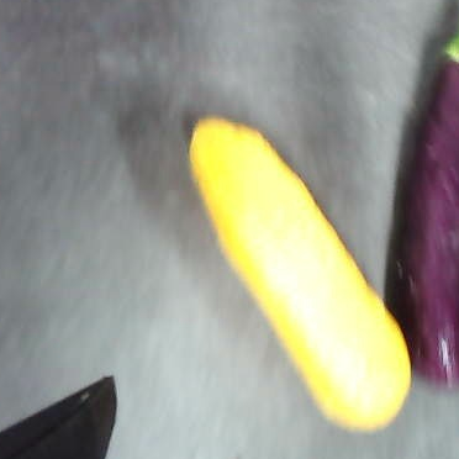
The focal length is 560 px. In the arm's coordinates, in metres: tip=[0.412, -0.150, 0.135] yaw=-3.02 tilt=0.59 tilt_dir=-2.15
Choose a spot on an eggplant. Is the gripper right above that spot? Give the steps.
Eggplant: at (441, 306)
Where the gripper would land: (200, 362)
Offset right in the image ≈ 0.096 m
Offset up in the image ≈ 0.024 m
Image right, in the arm's axes = (cos(yaw), sin(yaw)) = (cos(-3.02), sin(-3.02)) = (-0.993, -0.121)
Image up, in the arm's axes = (-sin(yaw), cos(yaw)) = (0.121, -0.993)
Move = offset right × image right + offset up × image up = 0.096 × (-0.993, -0.121) + 0.024 × (0.121, -0.993) = (-0.092, -0.035) m
New position = tip + move = (0.412, -0.150) + (-0.092, -0.035) = (0.320, -0.185) m
Length of the move = √((-0.092)² + (-0.035)²) = 0.098 m
Lined up (within 0.02 m)? 0.098 ≥ 0.02, so no
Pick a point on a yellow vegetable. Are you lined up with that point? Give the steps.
Yellow vegetable: at (337, 331)
Where the gripper would land: (200, 362)
Offset right in the image ≈ 0.046 m
Offset up in the image ≈ 0.014 m
Image right, in the arm's axes = (cos(yaw), sin(yaw)) = (cos(-3.02), sin(-3.02)) = (-0.993, -0.121)
Image up, in the arm's axes = (-sin(yaw), cos(yaw)) = (0.121, -0.993)
Move = offset right × image right + offset up × image up = 0.046 × (-0.993, -0.121) + 0.014 × (0.121, -0.993) = (-0.044, -0.019) m
New position = tip + move = (0.412, -0.150) + (-0.044, -0.019) = (0.368, -0.169) m
Length of the move = √((-0.044)² + (-0.019)²) = 0.048 m
Lined up (within 0.02 m)? 0.048 ≥ 0.02, so no
